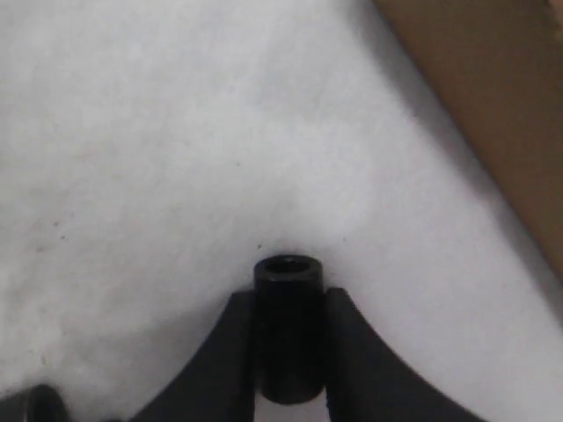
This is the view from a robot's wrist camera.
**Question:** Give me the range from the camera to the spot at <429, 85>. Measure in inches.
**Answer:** 4.5 in from the camera.

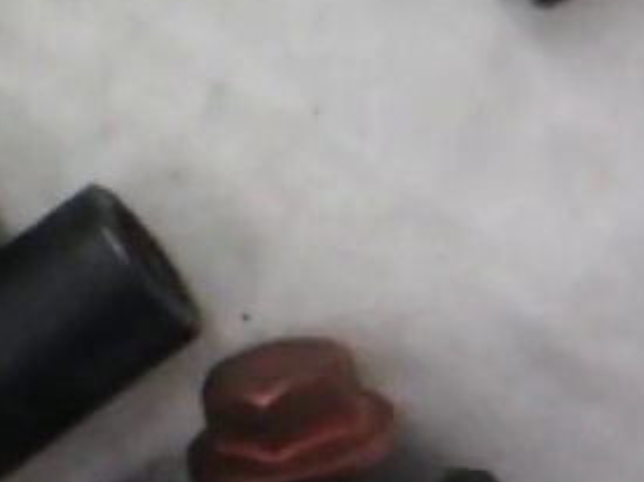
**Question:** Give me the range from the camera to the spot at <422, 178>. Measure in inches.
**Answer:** 4.0 in from the camera.

